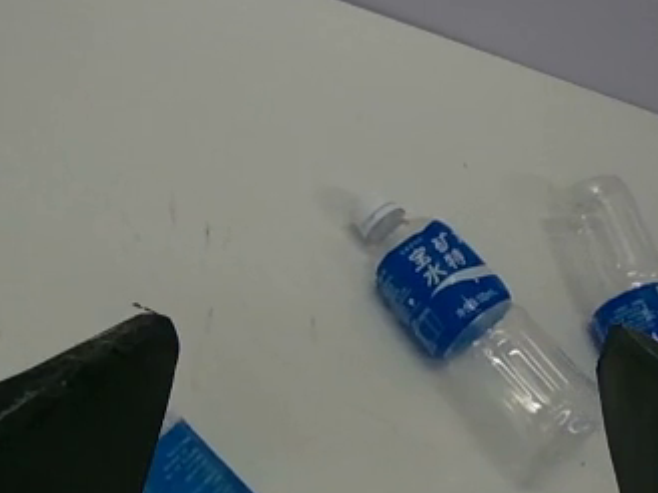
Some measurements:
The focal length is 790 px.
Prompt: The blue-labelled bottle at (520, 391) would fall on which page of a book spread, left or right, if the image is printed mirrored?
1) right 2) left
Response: 2

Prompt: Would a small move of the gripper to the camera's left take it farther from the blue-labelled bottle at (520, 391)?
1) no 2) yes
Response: 2

